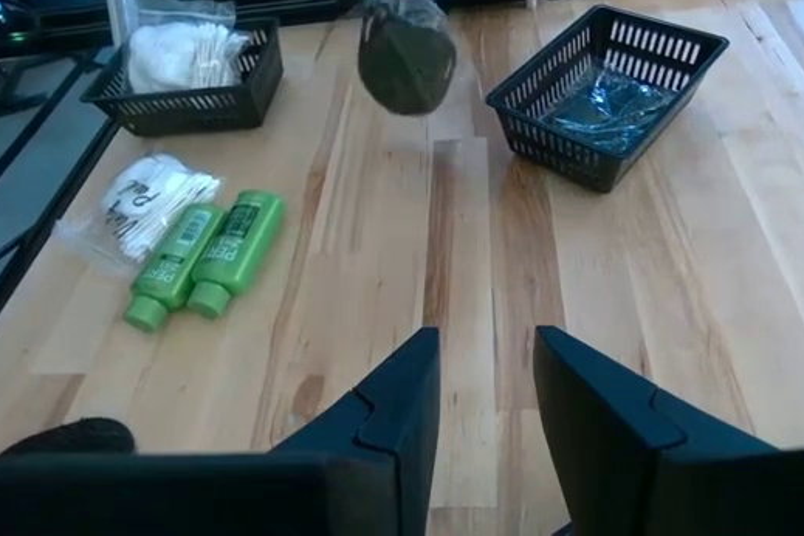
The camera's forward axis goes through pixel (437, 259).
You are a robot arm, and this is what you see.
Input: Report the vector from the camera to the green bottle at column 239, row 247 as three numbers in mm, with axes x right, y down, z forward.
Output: [-141, -7, 341]
